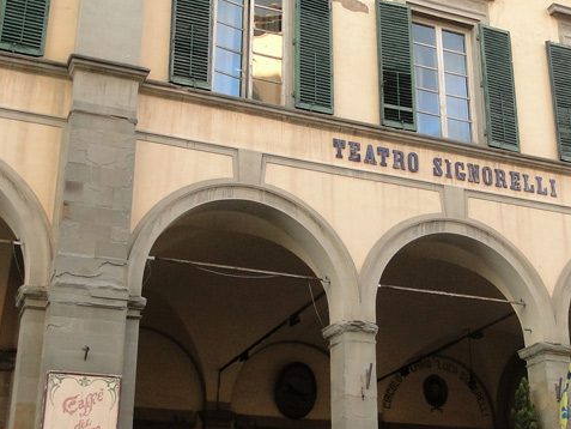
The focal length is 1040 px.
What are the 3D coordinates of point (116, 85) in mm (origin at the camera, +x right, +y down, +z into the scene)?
(-1884, -1446, 11842)

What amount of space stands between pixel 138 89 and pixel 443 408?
9.06 meters

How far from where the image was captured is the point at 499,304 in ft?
55.6

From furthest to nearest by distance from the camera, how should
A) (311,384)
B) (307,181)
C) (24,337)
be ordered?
(311,384), (307,181), (24,337)

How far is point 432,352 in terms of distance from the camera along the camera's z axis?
17.8 meters

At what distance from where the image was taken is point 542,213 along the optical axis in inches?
547

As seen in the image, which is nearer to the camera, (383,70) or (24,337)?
(24,337)

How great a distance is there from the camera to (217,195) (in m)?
12.1

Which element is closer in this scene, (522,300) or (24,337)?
(24,337)

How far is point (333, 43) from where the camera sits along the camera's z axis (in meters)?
13.6

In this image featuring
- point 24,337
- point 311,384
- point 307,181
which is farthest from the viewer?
point 311,384

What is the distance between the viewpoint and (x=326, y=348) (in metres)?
17.6

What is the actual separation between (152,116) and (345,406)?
156 inches

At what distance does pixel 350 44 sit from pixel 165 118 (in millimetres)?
2939

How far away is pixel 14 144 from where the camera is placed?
11.4 m

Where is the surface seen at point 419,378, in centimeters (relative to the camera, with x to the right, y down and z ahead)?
(235, 286, 1821)

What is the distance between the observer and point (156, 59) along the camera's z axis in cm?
1250

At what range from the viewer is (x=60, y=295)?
1075 centimetres

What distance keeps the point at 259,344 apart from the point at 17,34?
255 inches

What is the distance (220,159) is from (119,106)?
1338 millimetres

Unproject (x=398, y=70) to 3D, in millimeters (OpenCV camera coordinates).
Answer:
(1496, -1918, 13762)

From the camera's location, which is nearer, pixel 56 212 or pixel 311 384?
pixel 56 212

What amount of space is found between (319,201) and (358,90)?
181 centimetres
